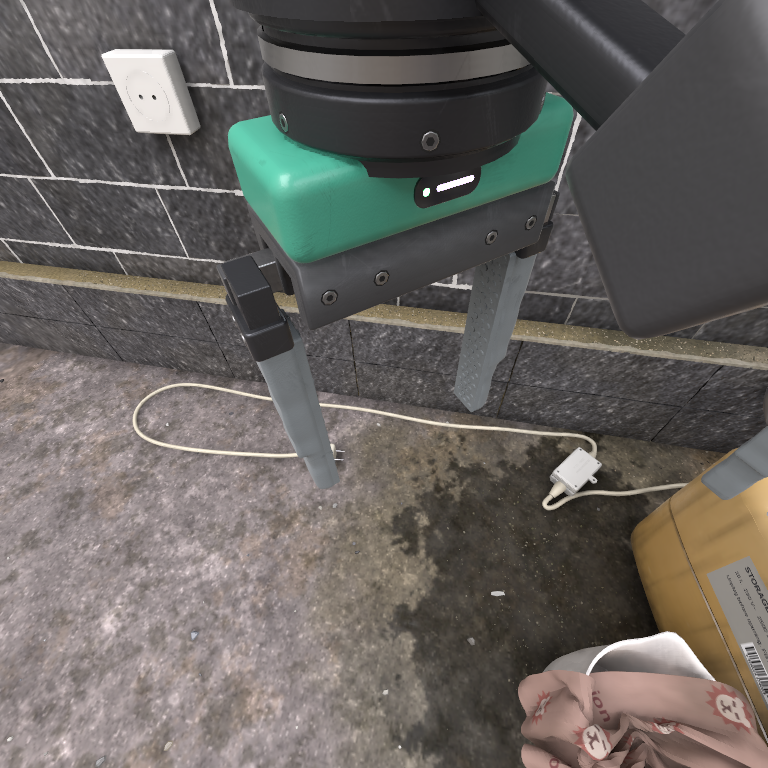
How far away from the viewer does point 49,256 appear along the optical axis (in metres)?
0.802

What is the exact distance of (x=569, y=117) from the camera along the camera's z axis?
0.098 meters

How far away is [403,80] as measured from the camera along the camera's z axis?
6.6cm

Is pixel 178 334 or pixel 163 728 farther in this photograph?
pixel 178 334

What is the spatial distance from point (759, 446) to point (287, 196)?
10.39 inches

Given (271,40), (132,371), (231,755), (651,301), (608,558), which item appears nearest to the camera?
(651,301)

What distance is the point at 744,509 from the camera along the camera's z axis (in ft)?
1.383

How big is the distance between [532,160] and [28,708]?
863 millimetres

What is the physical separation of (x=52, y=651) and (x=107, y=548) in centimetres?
15.0

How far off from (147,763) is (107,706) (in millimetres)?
97

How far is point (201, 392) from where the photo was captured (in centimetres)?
89.8

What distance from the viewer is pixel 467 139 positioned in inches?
2.93

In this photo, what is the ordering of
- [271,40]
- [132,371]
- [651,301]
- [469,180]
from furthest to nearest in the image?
[132,371] > [469,180] > [271,40] > [651,301]

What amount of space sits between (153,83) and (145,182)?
17.9 cm

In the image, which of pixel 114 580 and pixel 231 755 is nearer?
pixel 231 755

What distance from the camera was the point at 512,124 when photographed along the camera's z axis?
77 mm

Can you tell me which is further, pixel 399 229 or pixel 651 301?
pixel 399 229

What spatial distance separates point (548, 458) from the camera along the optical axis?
766 mm

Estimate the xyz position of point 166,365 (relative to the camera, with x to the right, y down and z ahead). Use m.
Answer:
(-0.522, -0.044, 0.938)

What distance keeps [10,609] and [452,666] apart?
70.0 centimetres

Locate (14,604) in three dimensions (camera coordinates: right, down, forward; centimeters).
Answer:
(-59.5, 35.5, 63.0)

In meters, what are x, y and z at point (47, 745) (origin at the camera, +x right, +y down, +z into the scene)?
(-0.448, 0.481, 0.521)

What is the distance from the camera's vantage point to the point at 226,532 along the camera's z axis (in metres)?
0.693
